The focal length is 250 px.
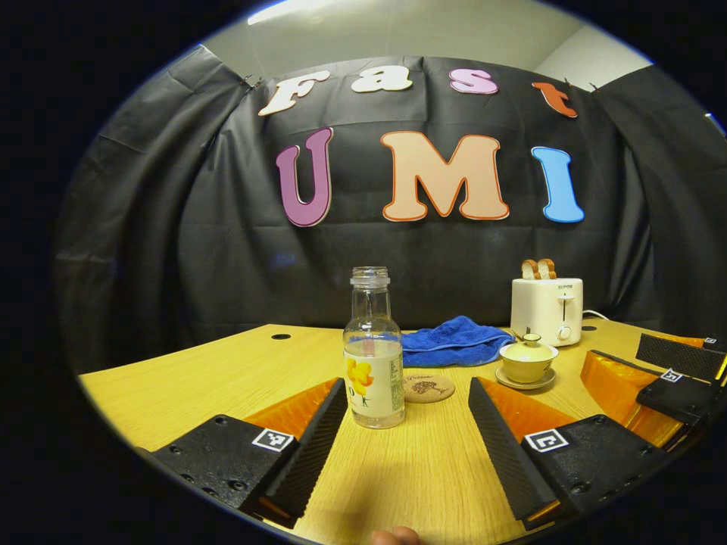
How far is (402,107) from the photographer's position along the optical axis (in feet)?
1.927

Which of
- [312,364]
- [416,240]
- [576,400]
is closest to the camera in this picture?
[576,400]

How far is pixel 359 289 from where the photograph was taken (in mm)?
228

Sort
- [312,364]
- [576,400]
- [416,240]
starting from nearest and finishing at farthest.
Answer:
[576,400]
[312,364]
[416,240]

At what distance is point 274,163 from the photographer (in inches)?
28.15

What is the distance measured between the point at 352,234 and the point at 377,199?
127 mm

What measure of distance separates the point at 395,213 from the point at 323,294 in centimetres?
33.4

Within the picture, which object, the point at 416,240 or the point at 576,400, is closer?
the point at 576,400

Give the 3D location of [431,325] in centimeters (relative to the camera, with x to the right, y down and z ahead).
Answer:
(18.1, 16.4, 62.4)

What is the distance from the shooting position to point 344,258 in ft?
2.200

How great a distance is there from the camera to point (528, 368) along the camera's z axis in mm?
232

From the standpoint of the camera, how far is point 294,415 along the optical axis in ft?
0.324

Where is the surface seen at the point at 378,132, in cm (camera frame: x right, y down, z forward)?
(2.2, -47.2, 61.1)

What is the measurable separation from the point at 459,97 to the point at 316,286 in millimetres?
821

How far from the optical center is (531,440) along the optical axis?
52mm

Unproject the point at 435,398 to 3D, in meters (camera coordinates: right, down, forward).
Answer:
(0.089, 0.194, 0.275)

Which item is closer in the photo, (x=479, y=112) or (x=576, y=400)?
(x=576, y=400)

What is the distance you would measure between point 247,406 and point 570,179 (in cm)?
95.6

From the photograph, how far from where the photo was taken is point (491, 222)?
55.4 centimetres

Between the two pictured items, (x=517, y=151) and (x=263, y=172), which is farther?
(x=263, y=172)

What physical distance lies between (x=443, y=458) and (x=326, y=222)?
2.156ft

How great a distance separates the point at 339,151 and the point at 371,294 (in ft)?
1.999

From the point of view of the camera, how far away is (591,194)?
441 millimetres
